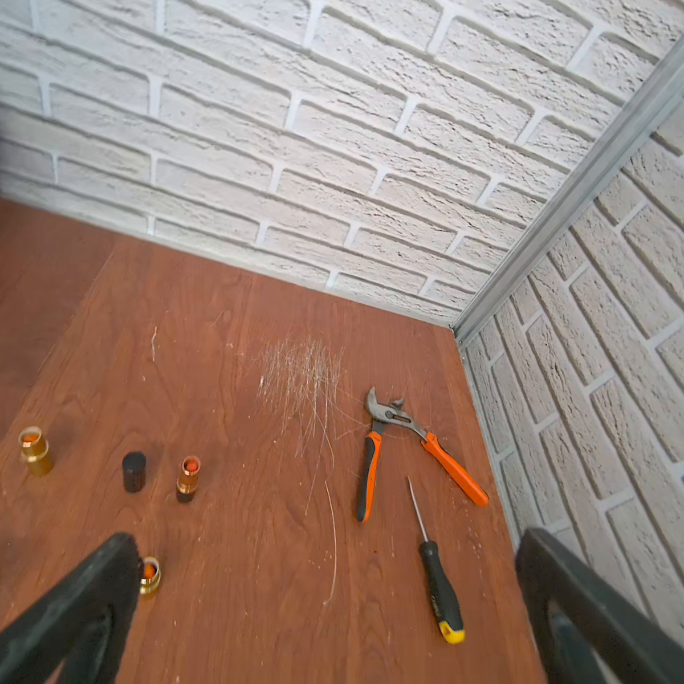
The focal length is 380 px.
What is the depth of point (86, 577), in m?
0.079
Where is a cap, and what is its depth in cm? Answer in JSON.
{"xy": [133, 469], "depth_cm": 35.2}
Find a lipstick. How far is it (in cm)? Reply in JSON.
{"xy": [188, 478], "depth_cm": 36.1}
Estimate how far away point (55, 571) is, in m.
0.326
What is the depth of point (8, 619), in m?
0.299
